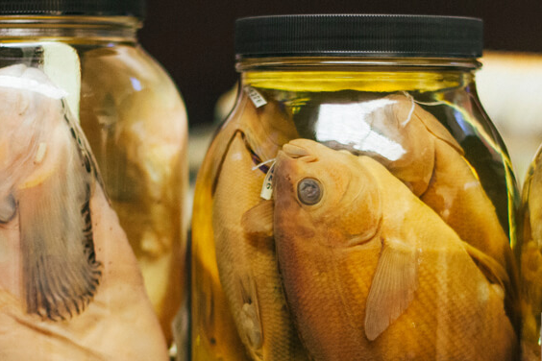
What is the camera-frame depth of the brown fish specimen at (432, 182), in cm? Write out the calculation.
Edges: (366, 115), (514, 264)
True size across the view ≈ 9.6 cm
Apparent size = √((514 - 366)² + (264 - 115)²) = 210 px
Focal length ≈ 2020 px
Depth = focal length · true size / apparent size = 2020 · 9.6 / 210 = 92.3 cm
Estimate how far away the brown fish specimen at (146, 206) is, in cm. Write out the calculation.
Edges: (84, 51), (179, 313)
True size across the view ≈ 13.6 cm
Apparent size = √((179 - 84)² + (313 - 51)²) = 279 px
Depth = focal length · true size / apparent size = 2020 · 13.6 / 279 = 98.5 cm
